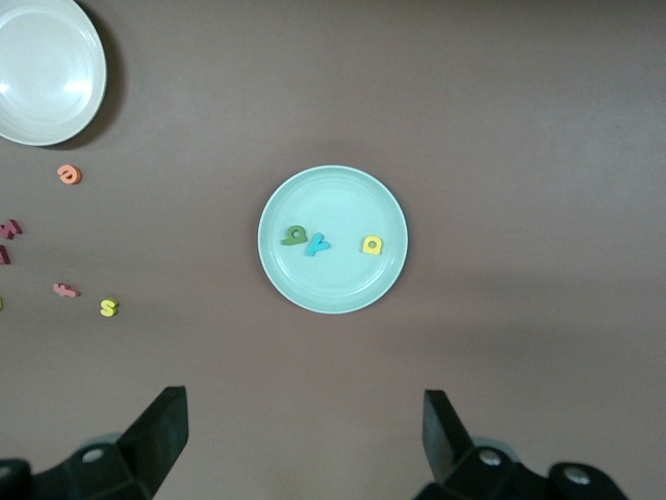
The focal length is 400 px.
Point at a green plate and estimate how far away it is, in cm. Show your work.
Position in the image: (343, 293)
Endpoints: (257, 240), (408, 240)
Size in the image = 408 − 257 = 151 px
Real size ≈ 20.0 cm
Distance from the camera = focal length × real size / size in the image = 400 × 20.0 / 151 = 53.0 cm
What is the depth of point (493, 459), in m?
0.102
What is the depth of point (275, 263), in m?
0.553
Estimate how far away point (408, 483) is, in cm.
62.5
